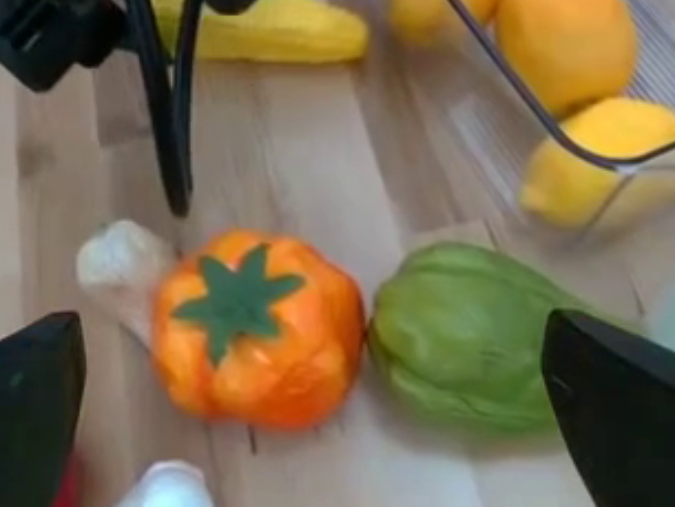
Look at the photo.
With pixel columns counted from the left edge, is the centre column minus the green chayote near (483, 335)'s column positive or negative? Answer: Negative.
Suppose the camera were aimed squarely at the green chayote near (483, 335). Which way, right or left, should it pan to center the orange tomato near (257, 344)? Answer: Left.
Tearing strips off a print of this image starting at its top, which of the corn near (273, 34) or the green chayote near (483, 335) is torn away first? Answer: The corn.
